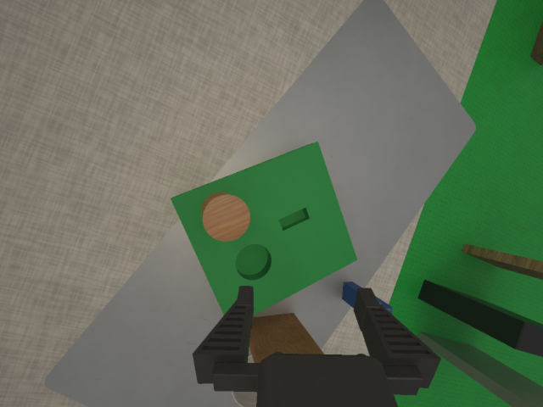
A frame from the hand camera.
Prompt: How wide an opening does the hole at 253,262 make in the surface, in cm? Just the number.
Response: 4

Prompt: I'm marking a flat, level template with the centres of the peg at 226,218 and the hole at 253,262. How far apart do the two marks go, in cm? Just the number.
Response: 7

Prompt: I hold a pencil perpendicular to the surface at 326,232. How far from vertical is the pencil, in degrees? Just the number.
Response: 0

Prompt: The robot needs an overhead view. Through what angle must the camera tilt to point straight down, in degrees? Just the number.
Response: 17

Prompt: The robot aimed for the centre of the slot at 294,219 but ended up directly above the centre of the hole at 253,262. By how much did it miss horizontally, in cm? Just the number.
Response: 7

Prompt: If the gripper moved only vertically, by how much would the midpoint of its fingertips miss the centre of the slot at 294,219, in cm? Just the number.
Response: 5

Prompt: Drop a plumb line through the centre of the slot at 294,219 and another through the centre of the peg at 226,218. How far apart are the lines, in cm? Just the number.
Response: 8

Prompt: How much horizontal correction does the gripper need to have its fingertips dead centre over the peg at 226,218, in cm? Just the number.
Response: 6

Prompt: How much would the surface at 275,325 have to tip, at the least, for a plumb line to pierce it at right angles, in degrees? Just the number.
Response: 90

